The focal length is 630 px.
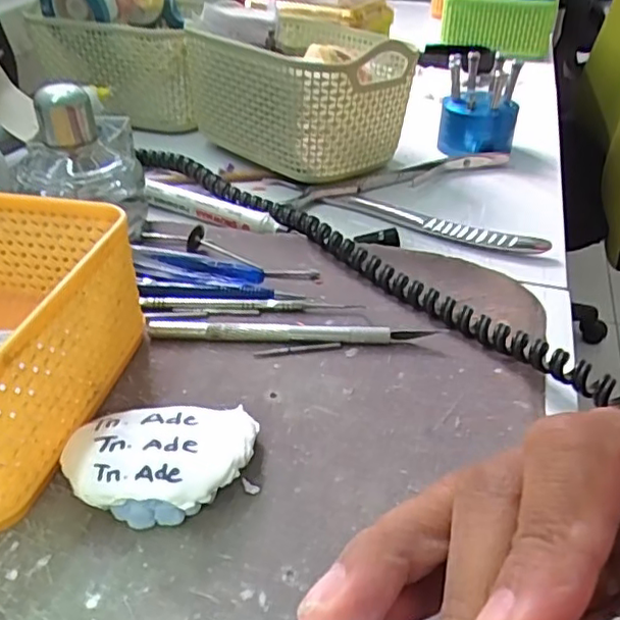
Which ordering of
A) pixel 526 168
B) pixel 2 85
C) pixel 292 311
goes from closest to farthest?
pixel 292 311, pixel 2 85, pixel 526 168

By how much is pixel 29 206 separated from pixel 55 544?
0.151 meters

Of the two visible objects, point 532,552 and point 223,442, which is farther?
point 223,442

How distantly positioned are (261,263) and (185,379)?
10.1cm

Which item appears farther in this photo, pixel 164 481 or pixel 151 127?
pixel 151 127

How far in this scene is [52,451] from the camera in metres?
0.234

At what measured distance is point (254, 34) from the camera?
0.479 metres

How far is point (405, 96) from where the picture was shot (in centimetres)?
44.3

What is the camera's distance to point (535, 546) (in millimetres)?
113

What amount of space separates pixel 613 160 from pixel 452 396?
890 mm

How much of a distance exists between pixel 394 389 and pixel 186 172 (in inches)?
10.03

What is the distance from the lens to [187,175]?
449 millimetres

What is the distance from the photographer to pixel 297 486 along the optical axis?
0.769 ft

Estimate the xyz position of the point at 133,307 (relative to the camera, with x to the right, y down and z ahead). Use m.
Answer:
(-0.081, -0.001, 0.288)

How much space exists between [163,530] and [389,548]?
0.115 metres

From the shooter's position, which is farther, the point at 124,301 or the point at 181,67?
the point at 181,67

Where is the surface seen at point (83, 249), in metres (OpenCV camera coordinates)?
(-0.106, -0.028, 0.295)

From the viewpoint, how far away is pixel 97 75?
0.515 m

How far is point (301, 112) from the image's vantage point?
40.2 cm

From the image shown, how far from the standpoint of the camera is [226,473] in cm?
22.1

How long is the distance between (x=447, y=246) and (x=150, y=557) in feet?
0.843

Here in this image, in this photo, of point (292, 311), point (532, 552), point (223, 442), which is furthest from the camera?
point (292, 311)

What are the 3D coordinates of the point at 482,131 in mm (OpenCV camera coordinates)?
(131, -135, 477)
